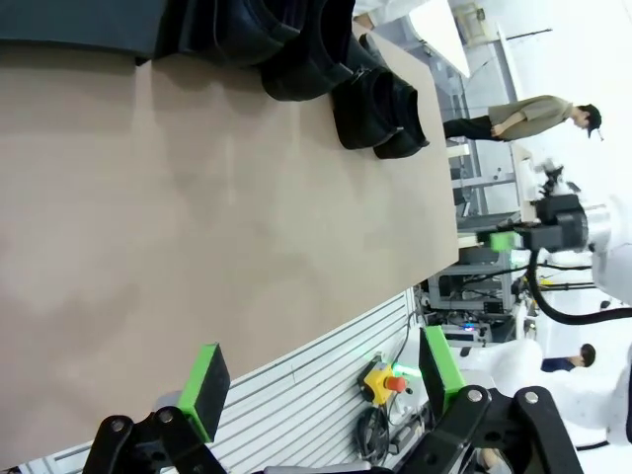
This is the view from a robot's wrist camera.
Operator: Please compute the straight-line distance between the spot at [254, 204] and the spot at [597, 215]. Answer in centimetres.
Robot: 52.4 cm
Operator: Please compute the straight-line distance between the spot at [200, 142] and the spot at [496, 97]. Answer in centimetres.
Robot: 409.6 cm
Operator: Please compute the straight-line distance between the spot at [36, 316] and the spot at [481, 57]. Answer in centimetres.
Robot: 456.3 cm
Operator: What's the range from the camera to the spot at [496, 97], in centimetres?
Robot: 351.1 cm
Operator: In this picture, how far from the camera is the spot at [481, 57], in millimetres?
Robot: 3552 mm
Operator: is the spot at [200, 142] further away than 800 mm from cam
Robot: No
